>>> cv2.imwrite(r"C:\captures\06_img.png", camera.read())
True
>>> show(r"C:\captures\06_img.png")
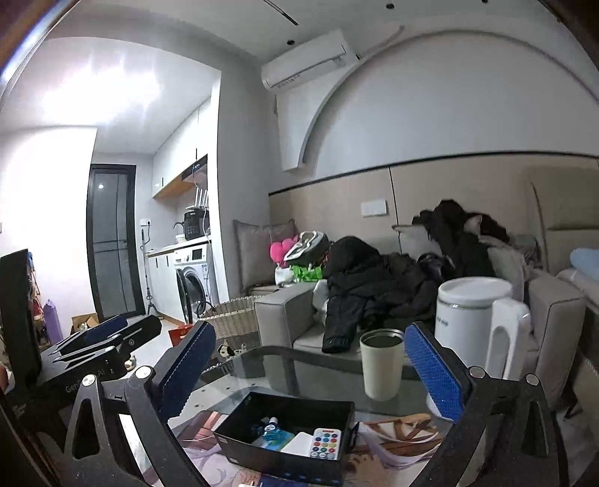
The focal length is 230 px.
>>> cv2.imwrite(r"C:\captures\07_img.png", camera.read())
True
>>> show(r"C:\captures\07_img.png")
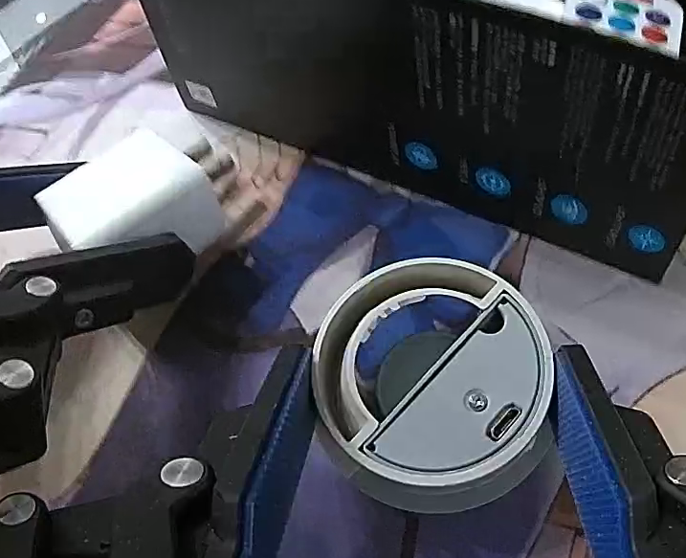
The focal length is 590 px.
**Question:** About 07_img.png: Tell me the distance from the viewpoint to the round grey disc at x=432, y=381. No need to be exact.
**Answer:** 5 inches.

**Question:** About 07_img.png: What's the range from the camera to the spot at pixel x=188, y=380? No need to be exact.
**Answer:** 6 inches.

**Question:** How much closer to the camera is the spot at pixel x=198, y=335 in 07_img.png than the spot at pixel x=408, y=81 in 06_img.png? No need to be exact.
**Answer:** 40 inches.

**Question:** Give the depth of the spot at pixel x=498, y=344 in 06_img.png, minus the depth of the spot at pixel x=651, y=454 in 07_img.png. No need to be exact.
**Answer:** 6 inches.

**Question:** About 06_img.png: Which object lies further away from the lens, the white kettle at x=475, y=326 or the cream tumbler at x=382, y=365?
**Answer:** The cream tumbler.

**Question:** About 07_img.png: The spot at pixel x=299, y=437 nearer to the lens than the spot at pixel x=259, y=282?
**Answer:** Yes.

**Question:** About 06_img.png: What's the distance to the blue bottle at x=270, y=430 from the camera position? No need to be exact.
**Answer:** 11 inches.

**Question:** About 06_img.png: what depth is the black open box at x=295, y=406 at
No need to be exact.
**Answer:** 12 inches.

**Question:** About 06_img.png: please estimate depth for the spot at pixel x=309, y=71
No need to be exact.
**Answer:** 54 inches.

